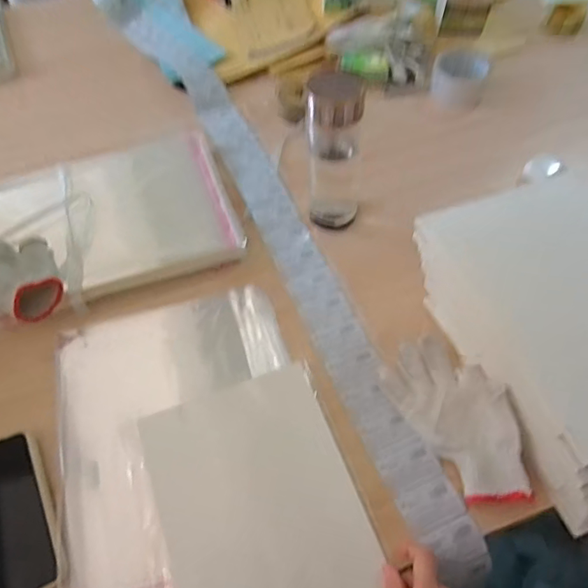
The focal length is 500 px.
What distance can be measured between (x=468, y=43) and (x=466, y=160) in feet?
0.884

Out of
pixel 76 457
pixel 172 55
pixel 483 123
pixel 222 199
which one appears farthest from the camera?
pixel 172 55

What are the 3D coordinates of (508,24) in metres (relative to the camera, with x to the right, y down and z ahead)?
(0.388, -0.480, 0.947)

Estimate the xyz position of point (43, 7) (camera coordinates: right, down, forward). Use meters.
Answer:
(-0.479, -0.540, 1.016)

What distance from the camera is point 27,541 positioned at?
547 mm

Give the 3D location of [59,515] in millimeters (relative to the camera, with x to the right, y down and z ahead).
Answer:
(-230, 218, 469)

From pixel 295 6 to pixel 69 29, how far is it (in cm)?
42.1

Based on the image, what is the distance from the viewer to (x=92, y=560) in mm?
449

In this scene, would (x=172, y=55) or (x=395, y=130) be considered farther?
(x=172, y=55)

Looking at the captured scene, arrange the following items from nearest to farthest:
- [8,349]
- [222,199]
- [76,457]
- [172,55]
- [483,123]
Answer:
[76,457] → [8,349] → [222,199] → [483,123] → [172,55]

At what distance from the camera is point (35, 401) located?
1.786 feet

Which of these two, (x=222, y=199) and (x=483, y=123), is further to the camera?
(x=483, y=123)

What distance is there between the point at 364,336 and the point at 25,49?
86.4cm

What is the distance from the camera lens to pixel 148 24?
3.201 feet

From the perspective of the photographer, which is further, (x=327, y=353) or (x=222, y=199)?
(x=222, y=199)

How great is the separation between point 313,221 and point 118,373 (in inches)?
12.45

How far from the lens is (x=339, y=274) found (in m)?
0.625

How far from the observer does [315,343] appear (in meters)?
0.570

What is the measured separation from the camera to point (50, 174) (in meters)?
0.726

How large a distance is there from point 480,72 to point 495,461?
2.048 feet

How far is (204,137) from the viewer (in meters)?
0.775

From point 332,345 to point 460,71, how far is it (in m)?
0.525

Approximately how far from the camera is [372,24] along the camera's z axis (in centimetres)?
88.5
